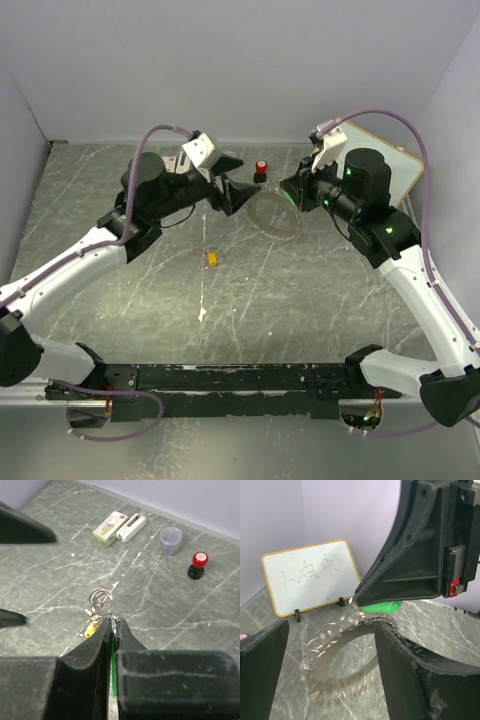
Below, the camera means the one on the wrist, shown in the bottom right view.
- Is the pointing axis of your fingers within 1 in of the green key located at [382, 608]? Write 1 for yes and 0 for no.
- 0
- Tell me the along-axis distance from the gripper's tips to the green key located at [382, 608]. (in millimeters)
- Close to 51 mm.
